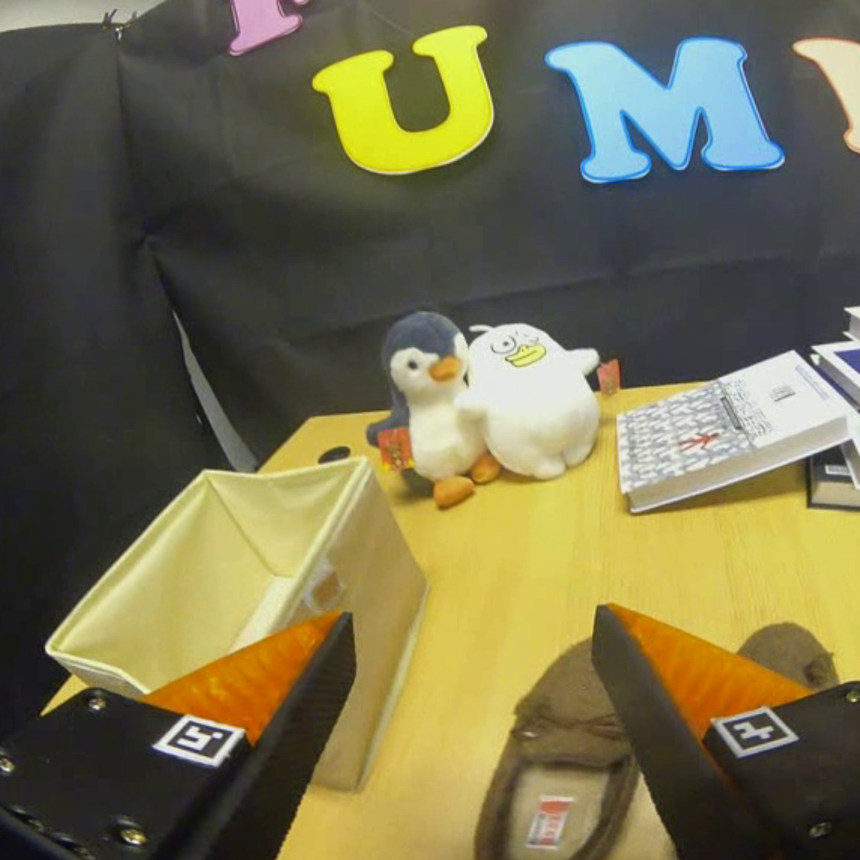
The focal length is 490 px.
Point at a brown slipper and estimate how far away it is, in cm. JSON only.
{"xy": [557, 767], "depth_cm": 24.9}
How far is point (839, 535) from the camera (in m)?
0.348
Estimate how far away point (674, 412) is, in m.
0.540
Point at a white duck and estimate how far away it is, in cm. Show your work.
Position in the image: (529, 399)
Edge pixels: (466, 385), (598, 420)
Size in pixels = sqrt((598 - 466)^2 + (420 - 385)^2) = 137 px
Real size ≈ 15.8 cm
Depth = focal length * real size / size in pixels = 490 * 15.8 / 137 = 56.5 cm
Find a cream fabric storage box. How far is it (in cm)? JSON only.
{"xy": [247, 572], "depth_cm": 45.5}
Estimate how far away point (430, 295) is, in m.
0.842
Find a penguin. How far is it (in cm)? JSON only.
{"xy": [430, 409], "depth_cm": 55.1}
